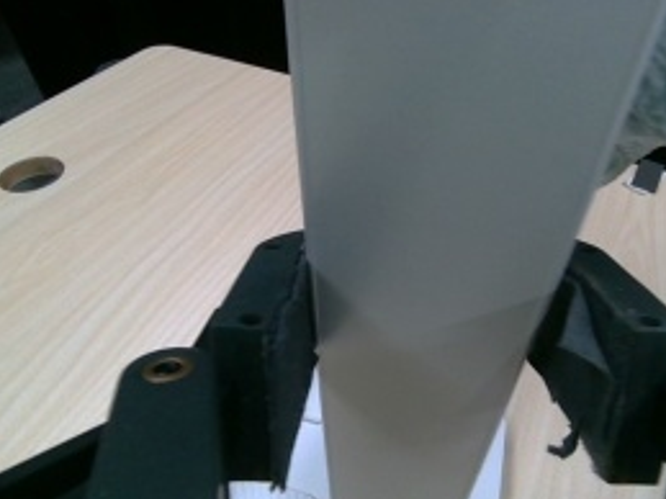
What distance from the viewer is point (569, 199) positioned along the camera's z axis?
0.239ft

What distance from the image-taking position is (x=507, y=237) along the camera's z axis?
0.078 metres

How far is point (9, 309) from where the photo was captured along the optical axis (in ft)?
1.188

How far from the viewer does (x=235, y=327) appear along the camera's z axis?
75 mm

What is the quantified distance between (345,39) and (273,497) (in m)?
0.241

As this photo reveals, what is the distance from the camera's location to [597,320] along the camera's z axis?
8.1cm

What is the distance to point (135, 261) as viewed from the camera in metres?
0.392

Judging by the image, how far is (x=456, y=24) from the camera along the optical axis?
0.200ft

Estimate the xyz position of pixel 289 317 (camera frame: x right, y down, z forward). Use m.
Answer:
(-0.006, 0.010, 0.083)

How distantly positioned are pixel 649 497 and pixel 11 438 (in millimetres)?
324

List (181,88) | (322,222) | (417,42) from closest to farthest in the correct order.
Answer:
(417,42) < (322,222) < (181,88)

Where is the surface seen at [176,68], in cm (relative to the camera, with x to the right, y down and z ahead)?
(-16.4, -19.2, 60.4)

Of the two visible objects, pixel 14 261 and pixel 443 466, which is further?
pixel 14 261

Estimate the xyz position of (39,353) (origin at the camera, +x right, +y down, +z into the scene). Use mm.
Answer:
(-169, 60, 337)

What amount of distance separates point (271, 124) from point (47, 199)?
194 mm

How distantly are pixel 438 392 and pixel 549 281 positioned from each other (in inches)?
1.29

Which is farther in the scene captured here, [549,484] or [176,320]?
[176,320]

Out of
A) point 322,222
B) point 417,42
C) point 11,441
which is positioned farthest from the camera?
point 11,441

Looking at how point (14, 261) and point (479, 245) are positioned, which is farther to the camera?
point (14, 261)

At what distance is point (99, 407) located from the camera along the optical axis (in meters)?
0.310

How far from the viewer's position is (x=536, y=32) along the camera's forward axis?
60 millimetres

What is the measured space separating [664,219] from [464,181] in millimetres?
420

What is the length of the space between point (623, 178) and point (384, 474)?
41.0 centimetres
